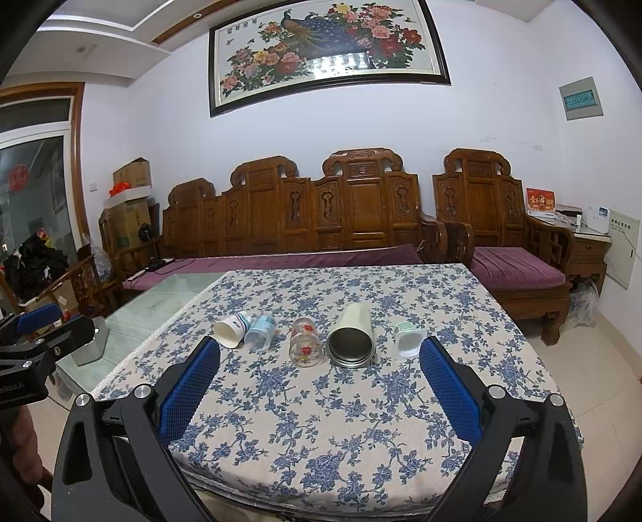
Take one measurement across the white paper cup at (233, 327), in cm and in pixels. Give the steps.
Actual size ≈ 6.5 cm
Endpoints: (220, 320), (245, 334)
Size in pixels = sqrt((245 - 220)^2 + (334 - 320)^2) = 29 px
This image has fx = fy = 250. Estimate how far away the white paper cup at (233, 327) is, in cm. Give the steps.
Distance from the camera = focal length * actual size / size in pixels = 250 * 6.5 / 29 = 56.0 cm
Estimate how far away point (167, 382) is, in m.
0.073
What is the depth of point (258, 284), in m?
0.886
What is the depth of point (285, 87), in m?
1.403
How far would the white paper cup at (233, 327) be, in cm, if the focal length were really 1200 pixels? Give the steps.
Distance from the camera = focal length * actual size / size in pixels = 1200 * 6.5 / 29 = 269.0 cm
